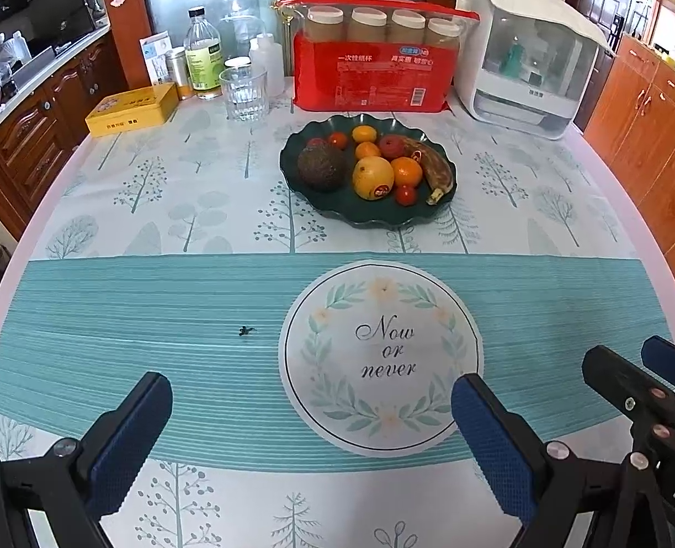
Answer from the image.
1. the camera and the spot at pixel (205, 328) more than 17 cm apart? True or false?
True.
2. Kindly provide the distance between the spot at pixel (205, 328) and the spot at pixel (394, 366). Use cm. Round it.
19 cm.
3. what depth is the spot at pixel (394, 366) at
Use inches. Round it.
12 in.
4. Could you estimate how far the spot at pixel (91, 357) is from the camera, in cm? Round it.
29 cm.
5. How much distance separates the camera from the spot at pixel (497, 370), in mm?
311 mm.
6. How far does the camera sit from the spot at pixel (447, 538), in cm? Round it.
22 cm.
